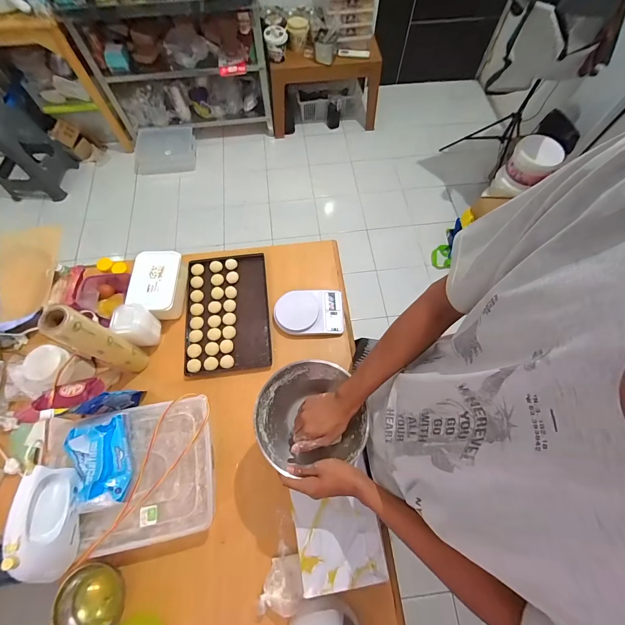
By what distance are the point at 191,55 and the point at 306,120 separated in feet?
2.67

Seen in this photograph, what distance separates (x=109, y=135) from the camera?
2.24 meters

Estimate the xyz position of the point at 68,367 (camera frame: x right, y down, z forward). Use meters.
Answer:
(-0.600, 0.135, 0.759)

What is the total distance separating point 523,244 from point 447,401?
192mm

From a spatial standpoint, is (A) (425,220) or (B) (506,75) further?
(A) (425,220)

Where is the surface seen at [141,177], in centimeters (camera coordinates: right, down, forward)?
(-118.4, -93.6, 213.4)

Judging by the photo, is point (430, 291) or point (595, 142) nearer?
point (430, 291)

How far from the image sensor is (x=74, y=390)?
685 mm

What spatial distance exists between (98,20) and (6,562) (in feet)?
8.13

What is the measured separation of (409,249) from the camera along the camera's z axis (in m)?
1.88

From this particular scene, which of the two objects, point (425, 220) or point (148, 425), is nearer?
point (148, 425)

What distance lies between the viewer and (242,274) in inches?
38.37

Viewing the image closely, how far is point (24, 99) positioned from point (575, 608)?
306.9 cm

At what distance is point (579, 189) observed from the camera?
0.819 ft

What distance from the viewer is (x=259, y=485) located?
0.77 meters

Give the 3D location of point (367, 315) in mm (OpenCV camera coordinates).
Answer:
(331, 15, 1846)

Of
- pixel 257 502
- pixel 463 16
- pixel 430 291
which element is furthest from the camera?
pixel 463 16

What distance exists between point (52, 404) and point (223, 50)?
214.8 cm

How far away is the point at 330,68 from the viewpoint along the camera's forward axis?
1.93m

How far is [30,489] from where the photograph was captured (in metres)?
0.57

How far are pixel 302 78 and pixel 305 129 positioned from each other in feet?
1.05

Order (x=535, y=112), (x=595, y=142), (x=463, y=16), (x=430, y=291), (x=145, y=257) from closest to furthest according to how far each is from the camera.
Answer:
(x=430, y=291), (x=145, y=257), (x=595, y=142), (x=535, y=112), (x=463, y=16)

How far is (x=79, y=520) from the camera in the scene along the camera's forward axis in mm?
647
